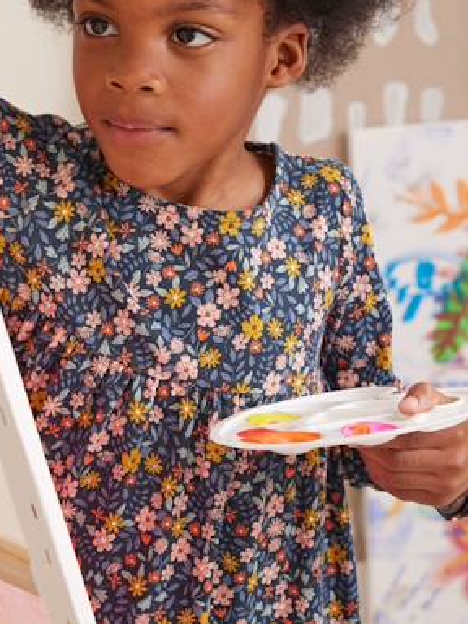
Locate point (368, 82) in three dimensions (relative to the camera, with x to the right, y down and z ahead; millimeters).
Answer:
(199, -342, 1998)

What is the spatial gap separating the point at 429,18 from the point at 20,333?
1215 mm

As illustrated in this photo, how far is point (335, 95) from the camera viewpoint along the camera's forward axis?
199 centimetres

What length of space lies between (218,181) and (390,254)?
1.04 meters

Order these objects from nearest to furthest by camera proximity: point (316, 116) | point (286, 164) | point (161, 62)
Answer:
point (161, 62) → point (286, 164) → point (316, 116)

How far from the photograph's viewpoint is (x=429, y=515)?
6.96 ft

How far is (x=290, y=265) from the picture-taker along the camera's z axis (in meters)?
1.05

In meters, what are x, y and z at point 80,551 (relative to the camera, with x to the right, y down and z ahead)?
(-0.11, 0.18, 0.98)

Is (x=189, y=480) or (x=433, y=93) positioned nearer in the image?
(x=189, y=480)

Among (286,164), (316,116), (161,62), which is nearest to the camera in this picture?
(161,62)

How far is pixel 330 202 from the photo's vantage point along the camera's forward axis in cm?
110

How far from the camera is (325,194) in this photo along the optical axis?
3.62ft

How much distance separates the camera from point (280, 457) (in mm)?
1053

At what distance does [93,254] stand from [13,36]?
0.93 meters

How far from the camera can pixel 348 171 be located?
1.15 m

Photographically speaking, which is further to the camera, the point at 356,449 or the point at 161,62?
the point at 356,449

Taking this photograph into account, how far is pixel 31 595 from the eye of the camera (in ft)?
2.70

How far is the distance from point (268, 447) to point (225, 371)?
0.13m

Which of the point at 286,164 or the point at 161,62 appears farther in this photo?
the point at 286,164

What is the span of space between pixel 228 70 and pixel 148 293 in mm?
170

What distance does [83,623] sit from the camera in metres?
0.69

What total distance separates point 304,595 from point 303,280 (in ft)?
0.85

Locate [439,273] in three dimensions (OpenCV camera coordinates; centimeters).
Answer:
(31, -6, 206)
